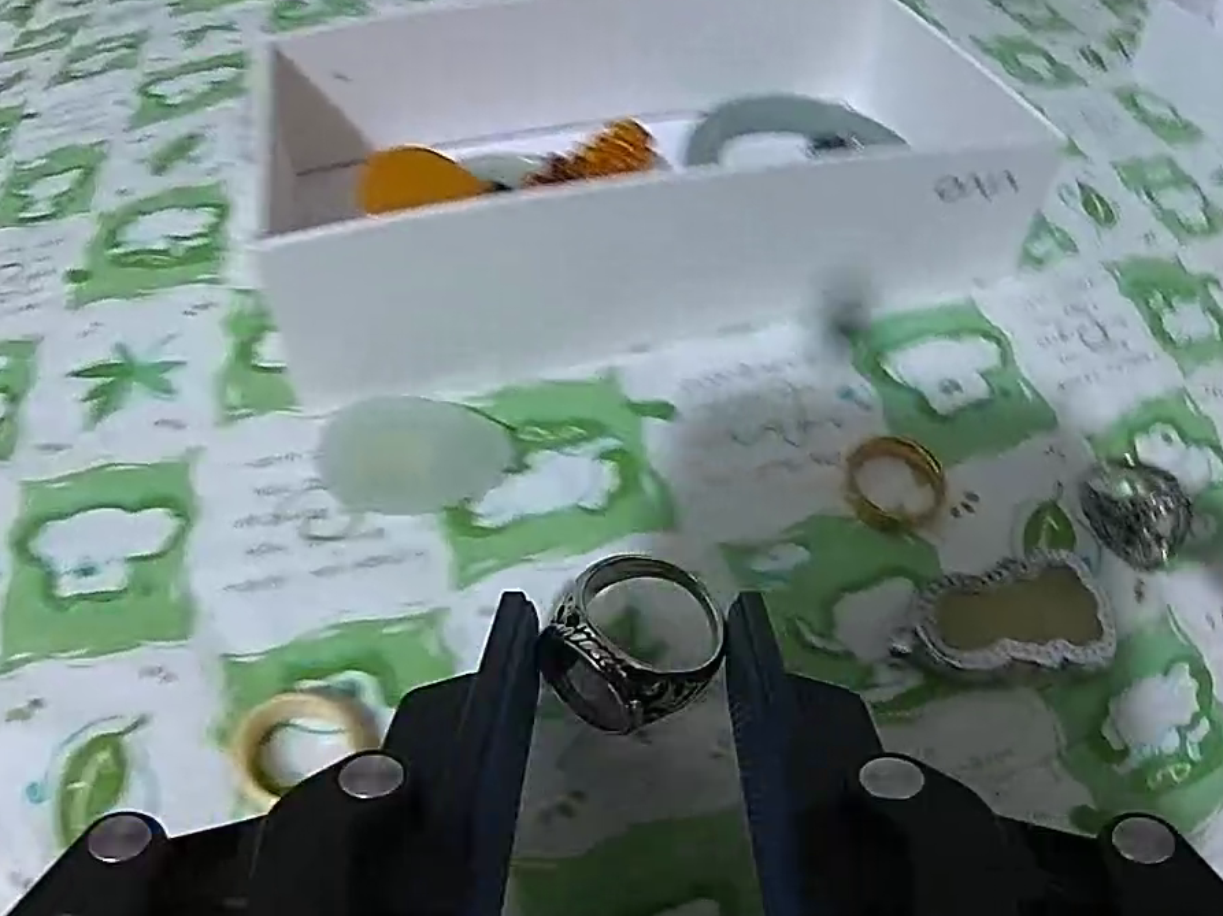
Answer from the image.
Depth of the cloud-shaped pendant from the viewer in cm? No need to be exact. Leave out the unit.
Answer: 14
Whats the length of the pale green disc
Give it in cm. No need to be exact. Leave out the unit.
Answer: 4
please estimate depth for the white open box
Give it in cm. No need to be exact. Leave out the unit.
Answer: 16
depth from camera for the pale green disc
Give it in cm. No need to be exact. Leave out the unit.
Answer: 16
